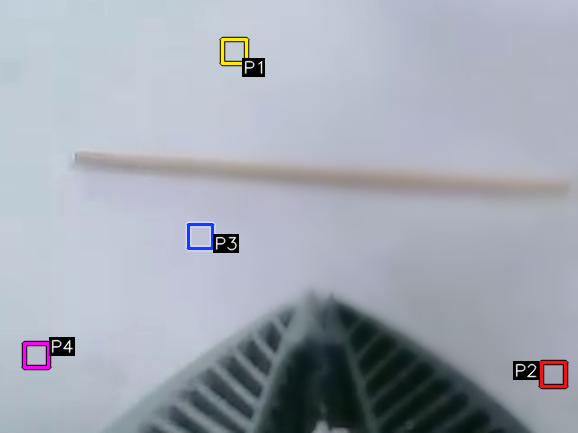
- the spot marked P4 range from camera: 11.1 inches
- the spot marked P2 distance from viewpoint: 9.4 inches
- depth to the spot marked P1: 13.9 inches
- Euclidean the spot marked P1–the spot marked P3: 3.8 inches
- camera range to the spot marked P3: 11.7 inches
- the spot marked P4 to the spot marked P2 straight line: 6.6 inches
